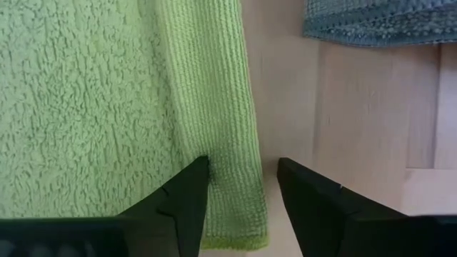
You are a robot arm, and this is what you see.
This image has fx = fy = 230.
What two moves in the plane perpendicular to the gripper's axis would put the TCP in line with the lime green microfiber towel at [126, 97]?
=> 6 centimetres left and 3 centimetres up
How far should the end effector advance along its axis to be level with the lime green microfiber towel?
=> 1 centimetre
